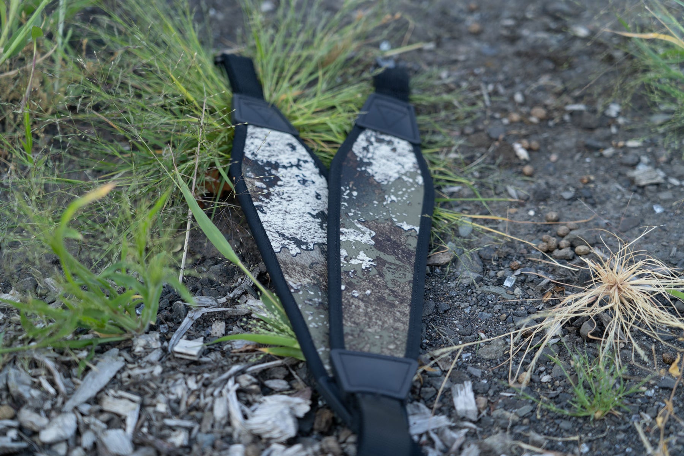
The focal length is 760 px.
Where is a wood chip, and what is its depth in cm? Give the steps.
Position in the image: (95, 379)
Edges: (65, 411), (118, 350)
Size in the image = √((118 − 65)² + (411 − 350)²) = 81 px
Physical size ≈ 4.9 cm
Depth = focal length × physical size / size in the image = 760 × 4.9 / 81 = 46.0 cm
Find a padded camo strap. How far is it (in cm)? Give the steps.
Position in the image: (284, 215)
Edges: (241, 57), (342, 418)
Size in the image = √((342 − 241)² + (418 − 57)²) = 375 px
Physical size ≈ 27.3 cm
Depth = focal length × physical size / size in the image = 760 × 27.3 / 375 = 55.3 cm
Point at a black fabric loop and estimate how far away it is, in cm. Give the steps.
Position in the image: (242, 75)
Edges: (226, 54), (260, 99)
Size in the image = √((260 − 226)² + (99 − 54)²) = 56 px
Physical size ≈ 4.7 cm
Depth = focal length × physical size / size in the image = 760 × 4.7 / 56 = 63.8 cm
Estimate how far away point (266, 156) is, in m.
0.584
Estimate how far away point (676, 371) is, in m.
0.490
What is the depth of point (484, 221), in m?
0.605
